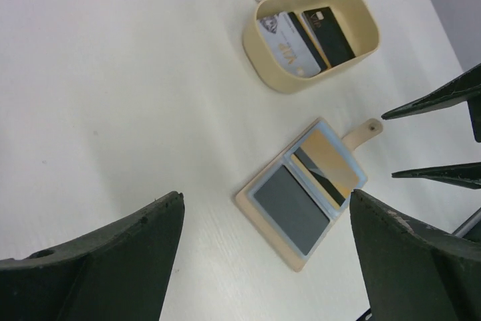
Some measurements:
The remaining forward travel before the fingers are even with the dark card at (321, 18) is 312 millimeters.
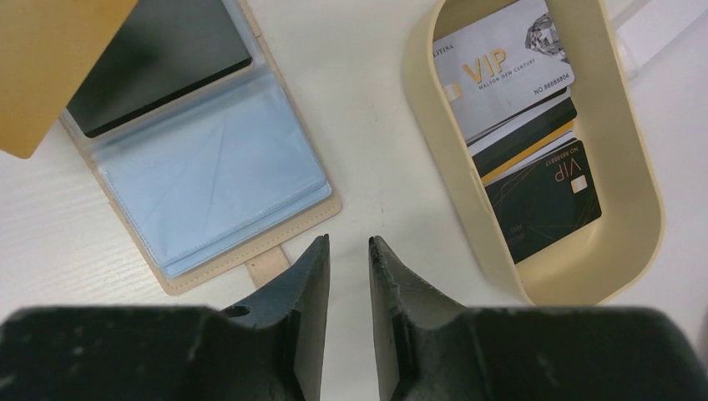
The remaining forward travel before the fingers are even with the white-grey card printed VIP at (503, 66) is 100 millimeters.
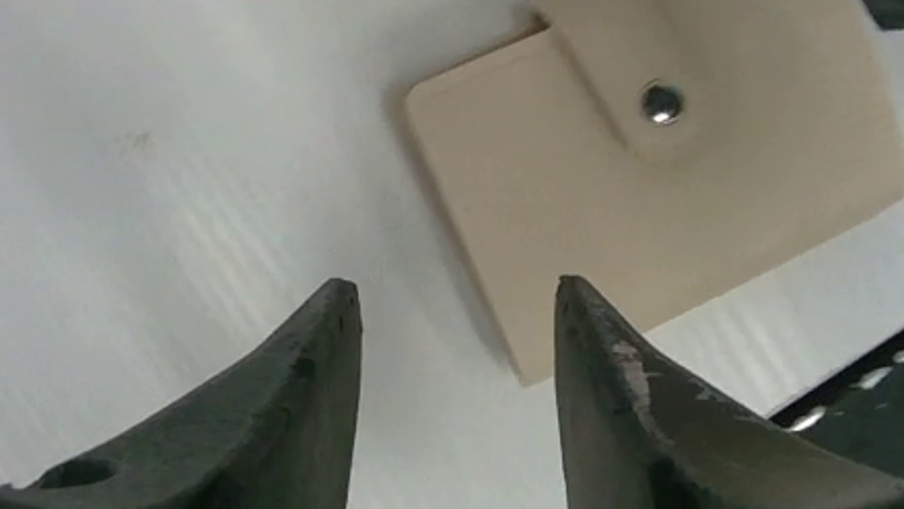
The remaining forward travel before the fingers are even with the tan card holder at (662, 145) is 53 millimeters.
